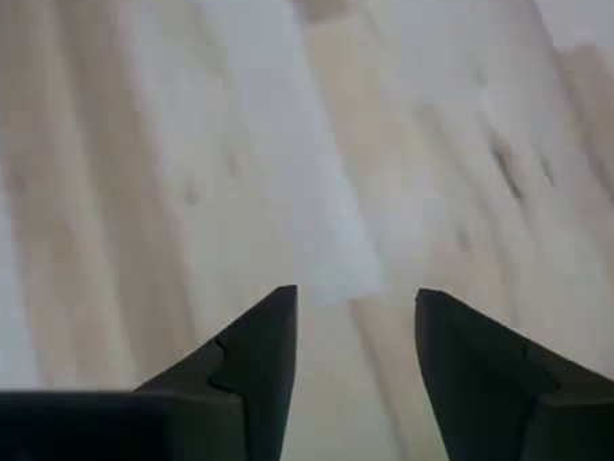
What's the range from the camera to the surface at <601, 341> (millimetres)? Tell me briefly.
The surface at <601, 341> sits about 213 mm away.
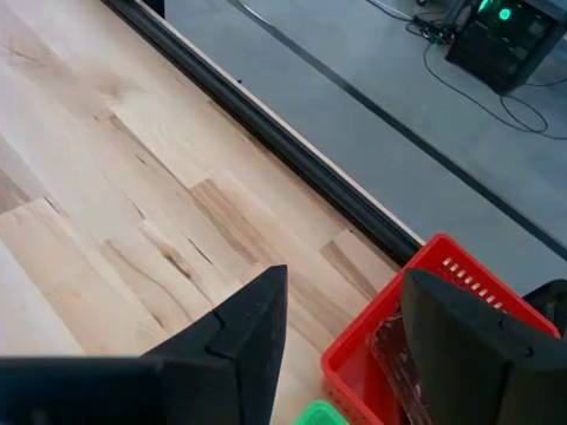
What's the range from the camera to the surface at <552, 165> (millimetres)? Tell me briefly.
The surface at <552, 165> sits about 2018 mm away.
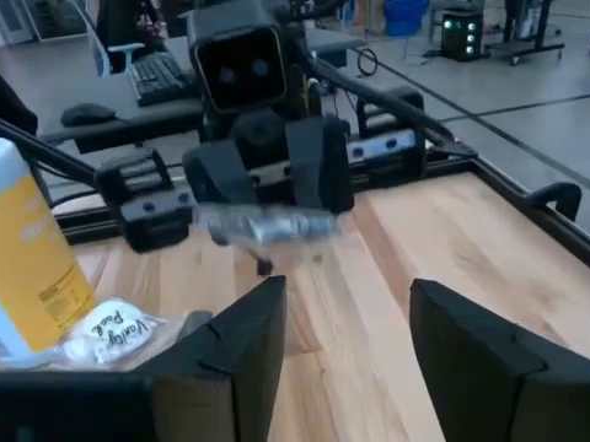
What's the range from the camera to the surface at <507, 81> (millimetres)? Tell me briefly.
The surface at <507, 81> sits about 3762 mm away.
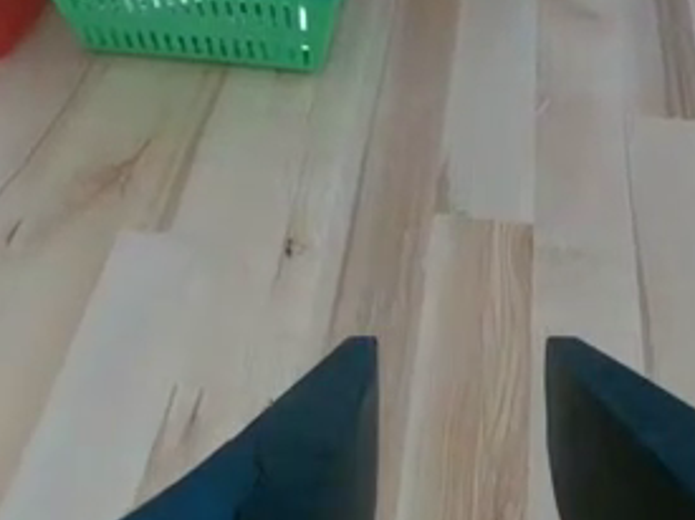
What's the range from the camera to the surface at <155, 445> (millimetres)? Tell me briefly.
The surface at <155, 445> sits about 296 mm away.
